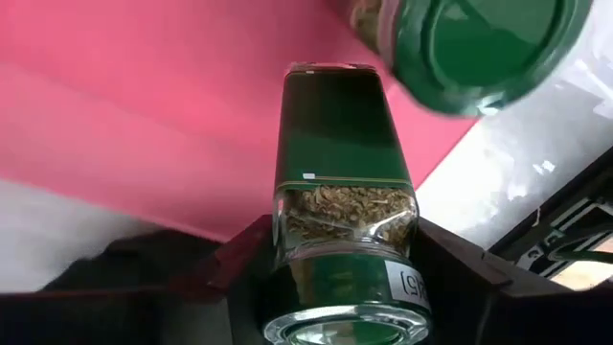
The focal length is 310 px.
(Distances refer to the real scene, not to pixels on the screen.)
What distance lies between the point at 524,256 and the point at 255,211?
24.2cm

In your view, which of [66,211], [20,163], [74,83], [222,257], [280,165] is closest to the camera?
[222,257]

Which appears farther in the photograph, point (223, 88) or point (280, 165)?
point (223, 88)

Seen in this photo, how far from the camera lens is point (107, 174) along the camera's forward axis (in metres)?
0.21

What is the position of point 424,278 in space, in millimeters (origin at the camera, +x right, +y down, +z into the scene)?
(31, 28, 85)

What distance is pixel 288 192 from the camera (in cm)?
8.8

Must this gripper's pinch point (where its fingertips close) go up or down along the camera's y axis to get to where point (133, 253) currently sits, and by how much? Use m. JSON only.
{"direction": "down", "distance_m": 0.036}

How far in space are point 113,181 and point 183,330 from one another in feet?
0.67

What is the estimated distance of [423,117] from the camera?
20.7 cm

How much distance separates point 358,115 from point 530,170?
8.30 inches

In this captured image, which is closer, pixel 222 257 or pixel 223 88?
pixel 222 257

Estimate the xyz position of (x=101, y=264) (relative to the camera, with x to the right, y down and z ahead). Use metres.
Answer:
(-0.146, 0.063, 0.216)

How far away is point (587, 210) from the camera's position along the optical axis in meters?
0.25

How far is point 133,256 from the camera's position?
0.690 ft

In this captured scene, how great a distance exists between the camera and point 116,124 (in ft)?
0.61

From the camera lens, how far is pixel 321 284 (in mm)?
71

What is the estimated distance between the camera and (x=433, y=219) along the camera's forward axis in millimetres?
268

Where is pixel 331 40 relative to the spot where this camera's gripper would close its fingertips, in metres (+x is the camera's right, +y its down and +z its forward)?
(0.001, -0.092, 0.063)

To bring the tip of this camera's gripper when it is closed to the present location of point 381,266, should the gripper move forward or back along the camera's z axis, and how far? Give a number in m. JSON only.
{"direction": "back", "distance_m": 0.036}

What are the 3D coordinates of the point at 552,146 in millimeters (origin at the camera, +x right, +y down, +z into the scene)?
(183, -21, 234)

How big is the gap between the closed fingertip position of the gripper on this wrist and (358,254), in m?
0.04

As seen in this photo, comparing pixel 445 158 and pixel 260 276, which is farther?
pixel 445 158

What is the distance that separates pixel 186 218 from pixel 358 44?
0.17 meters

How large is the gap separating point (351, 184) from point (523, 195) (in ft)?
0.80

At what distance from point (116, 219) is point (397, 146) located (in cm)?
21.9

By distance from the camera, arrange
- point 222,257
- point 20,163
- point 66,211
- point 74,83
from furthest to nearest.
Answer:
point 66,211
point 20,163
point 74,83
point 222,257

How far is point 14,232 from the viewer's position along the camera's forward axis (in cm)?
22.7
